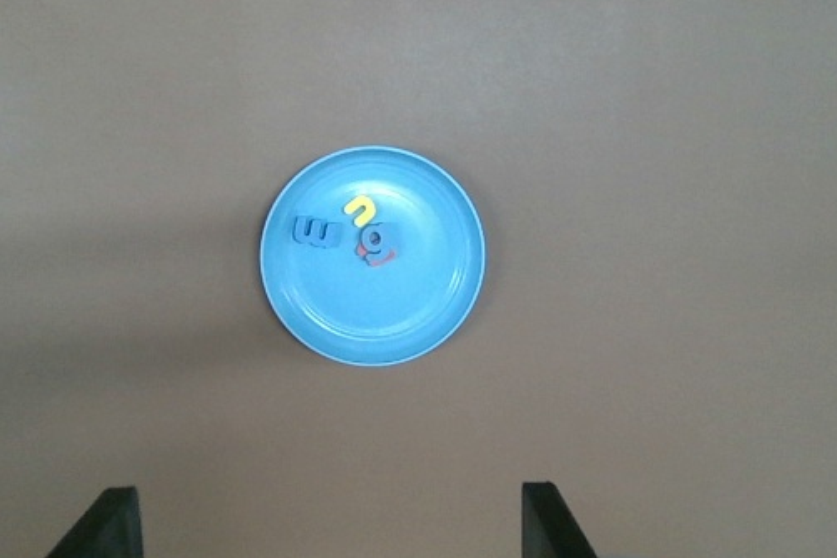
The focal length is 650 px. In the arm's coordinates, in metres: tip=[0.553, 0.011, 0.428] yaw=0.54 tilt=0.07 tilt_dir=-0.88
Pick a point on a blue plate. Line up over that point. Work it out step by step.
Blue plate: at (375, 238)
Spot straight below the gripper: (355, 239)
Error right in the picture ≈ 0.018 m
Error up in the picture ≈ 0.001 m
Picture right, in the arm's axes = (cos(yaw), sin(yaw)) = (cos(0.54), sin(0.54)) = (0.858, 0.514)
Picture up, in the arm's axes = (-sin(yaw), cos(yaw)) = (-0.514, 0.858)
Move = error right * picture right + error up * picture up = 0.018 * (0.858, 0.514) + 0.001 * (-0.514, 0.858) = (0.015, 0.010) m
New position = tip + move = (0.553, 0.011) + (0.015, 0.010) = (0.568, 0.021) m
Distance to move = sqrt(0.015^2 + 0.010^2) = 0.018 m
Lined up to begin with (within 0.02 m)? 0.018 < 0.02, so yes
